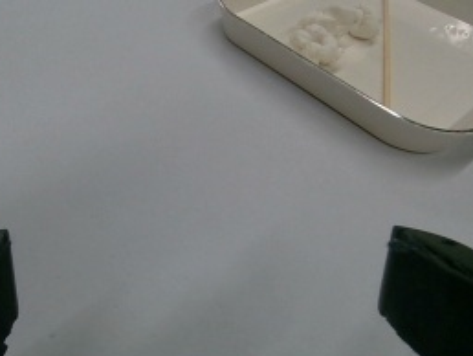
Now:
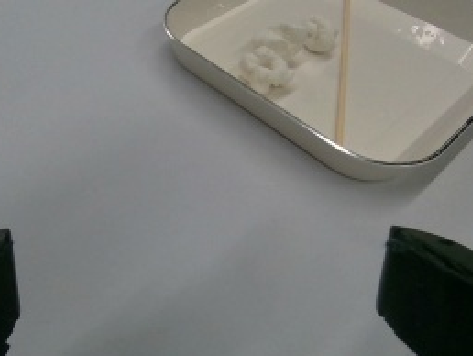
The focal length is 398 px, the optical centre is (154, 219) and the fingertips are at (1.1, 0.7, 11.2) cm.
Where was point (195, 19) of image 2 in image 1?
[246, 0]
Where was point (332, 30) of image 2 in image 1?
[377, 17]
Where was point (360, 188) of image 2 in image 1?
[407, 159]
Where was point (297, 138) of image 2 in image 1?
[347, 108]
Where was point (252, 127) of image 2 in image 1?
[301, 98]
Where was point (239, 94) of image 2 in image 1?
[291, 66]
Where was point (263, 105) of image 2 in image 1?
[316, 74]
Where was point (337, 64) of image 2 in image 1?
[380, 49]
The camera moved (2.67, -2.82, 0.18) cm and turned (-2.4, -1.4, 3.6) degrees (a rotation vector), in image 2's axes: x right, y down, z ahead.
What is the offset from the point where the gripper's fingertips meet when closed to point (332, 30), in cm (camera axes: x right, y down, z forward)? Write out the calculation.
Match in image 1: (377, 17)
Lens distortion: small
With the camera's turn undone = (377, 17) rotated by (2.4, 1.4, -3.6) degrees = (381, -22)
Shift in y = -22 - 30 = -52 px
Pixels from centre = -22 - 219 = -241 px
Depth = (focal length * move down - pixels from centre * move ahead) / shift = (398 * (-2.82) - (-241) * 0.18) / (-52) = (-1122.36 - (-43.38)) / (-52) = -1078.98 / (-52) = 20.7 cm
Right of the camera: about 9.4 cm
Down from the camera: about -10.0 cm
Offset = (right, down, depth) - fingertips = (9.4, -10.0, 20.7) - (1.1, 0.7, 11.2) = (8.3, -10.7, 9.5) cm
Is that point where the fingertips would close? no
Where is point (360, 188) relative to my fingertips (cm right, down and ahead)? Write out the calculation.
Match in image 1: (407, 159)
Lens distortion: small
With the camera's turn undone = (407, 159) rotated by (2.4, 1.4, -3.6) degrees = (418, 124)
Shift in y = 124 - 188 = -64 px
Pixels from centre = 124 - 219 = -95 px
Depth = (focal length * move down - pixels from centre * move ahead) / shift = (398 * (-2.82) - (-95) * 0.18) / (-64) = (-1122.36 - (-17.1)) / (-64) = -1105.26 / (-64) = 17.3 cm
Right of the camera = (x - centre x) * depth / focal length = (360 - 154) * 17.3 / 398 = 9.0 cm
Down from the camera = (y - centre y) * depth / focal length = (188 - 219) * 17.3 / 398 = -1.3 cm
Offset = (right, down, depth) - fingertips = (9.0, -1.3, 17.3) - (1.1, 0.7, 11.2) = (7.9, -2.0, 6.1) cm
Is that point where the fingertips would close? no
